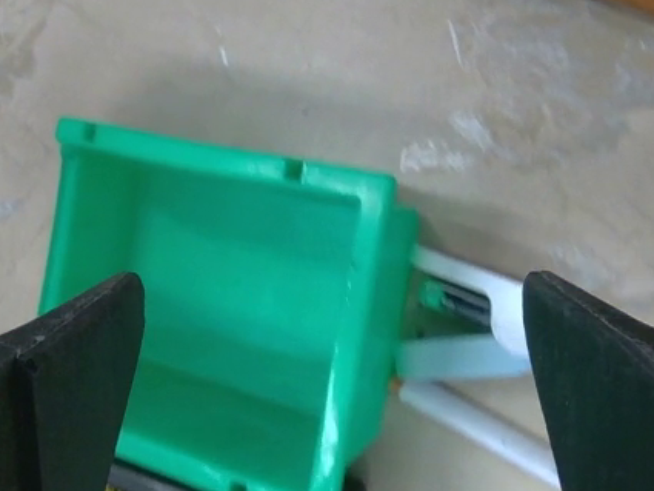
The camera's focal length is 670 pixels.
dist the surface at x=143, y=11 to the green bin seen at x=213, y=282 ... 0.15 metres.
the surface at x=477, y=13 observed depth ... 0.28 metres.
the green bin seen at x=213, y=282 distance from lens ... 0.33 metres.
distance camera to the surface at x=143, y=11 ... 0.34 metres.
